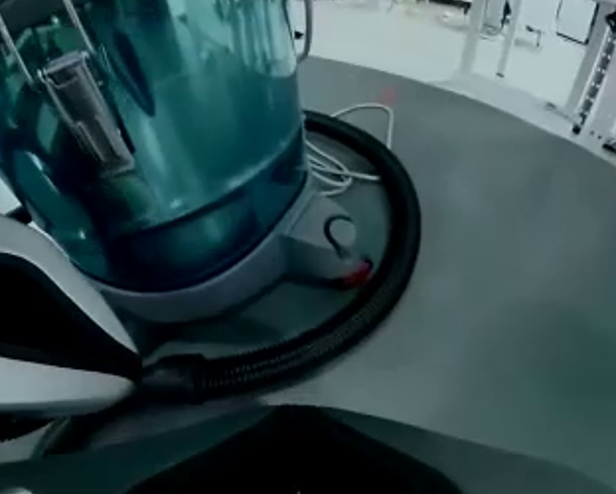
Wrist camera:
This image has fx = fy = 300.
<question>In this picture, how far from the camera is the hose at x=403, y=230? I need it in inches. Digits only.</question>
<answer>13.9</answer>
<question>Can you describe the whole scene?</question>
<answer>A machine with a translucent teal tank and a grey base stands on a grey surface, with a black hose and a pale cord beside it. Dark and white parts, likely belonging to the gripper, show at the left and bottom edges. The background at the top is bright, with pale upright supports.</answer>
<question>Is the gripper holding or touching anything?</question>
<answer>The gripper does not appear to be holding anything.</answer>
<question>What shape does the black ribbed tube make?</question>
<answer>It bends in a wide curve.</answer>
